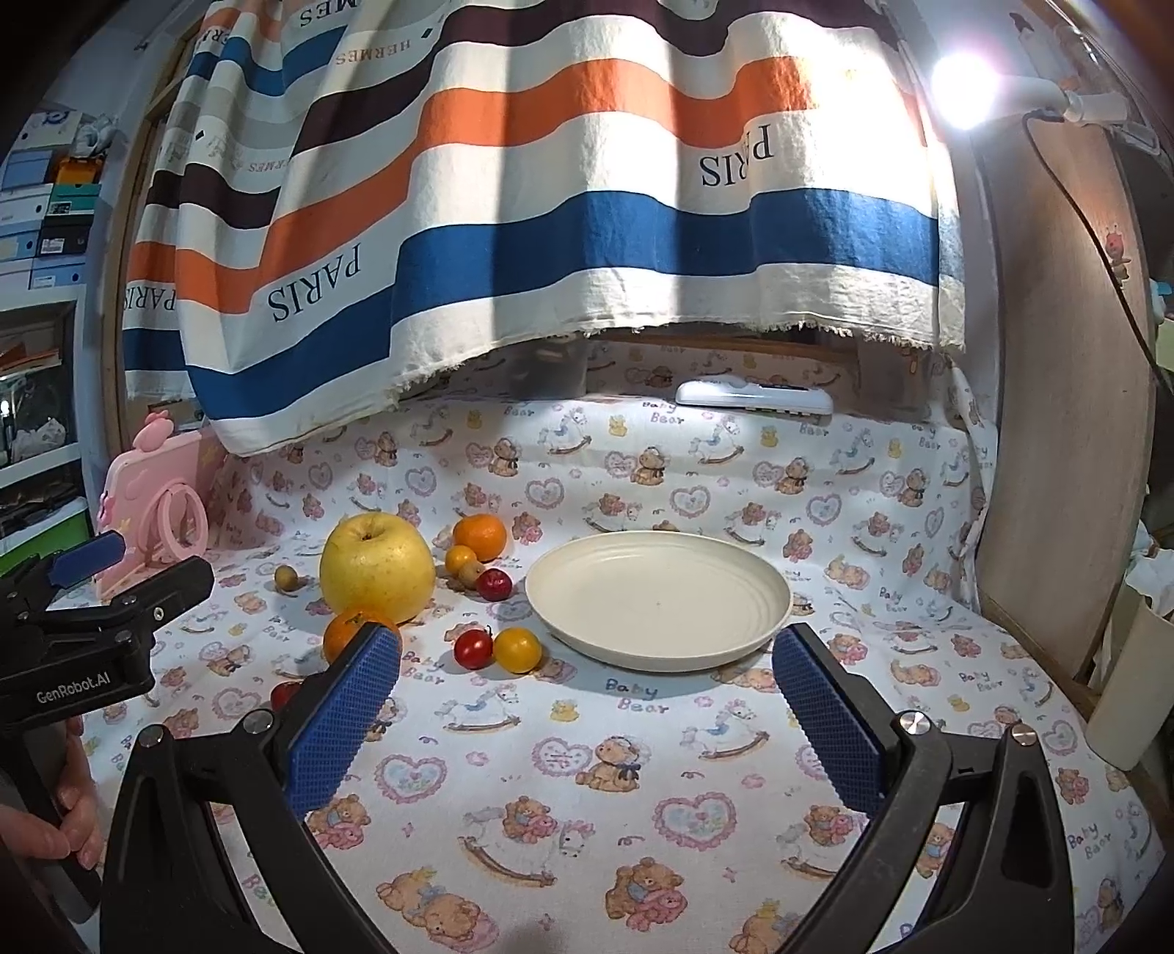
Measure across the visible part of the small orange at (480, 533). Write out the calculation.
Physical size ≈ 4.9 cm
Edges: (460, 519), (503, 549)
Size in pixels = √((503 − 460)² + (549 − 519)²) = 52 px
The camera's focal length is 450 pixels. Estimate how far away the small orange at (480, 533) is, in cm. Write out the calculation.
Distance = focal length × physical size / size in pixels = 450 × 4.9 / 52 = 42.4 cm
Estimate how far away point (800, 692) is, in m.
0.087
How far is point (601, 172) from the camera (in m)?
0.278
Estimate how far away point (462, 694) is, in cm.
23.7
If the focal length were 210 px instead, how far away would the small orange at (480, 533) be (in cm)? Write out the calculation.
Distance = focal length × physical size / size in pixels = 210 × 4.9 / 52 = 19.8 cm
